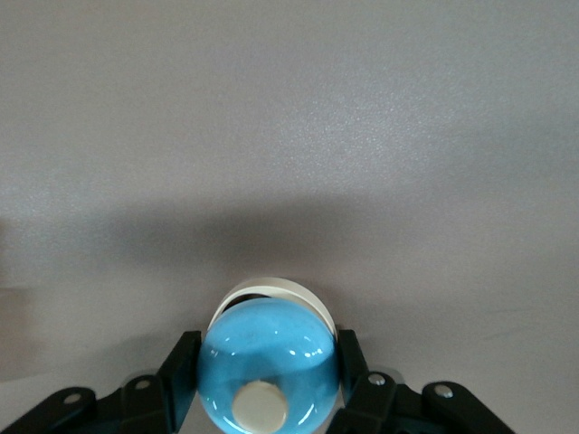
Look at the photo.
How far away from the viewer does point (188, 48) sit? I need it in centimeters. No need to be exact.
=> Maybe 15 cm.
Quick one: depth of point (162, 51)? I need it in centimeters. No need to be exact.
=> 15 cm from the camera.
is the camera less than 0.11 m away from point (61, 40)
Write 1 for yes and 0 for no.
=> 0
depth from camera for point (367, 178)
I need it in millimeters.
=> Roughly 153 mm from the viewpoint.
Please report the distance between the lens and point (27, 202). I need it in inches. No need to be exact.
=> It's roughly 6 in from the lens.
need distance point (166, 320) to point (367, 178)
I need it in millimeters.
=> Roughly 111 mm in a straight line.
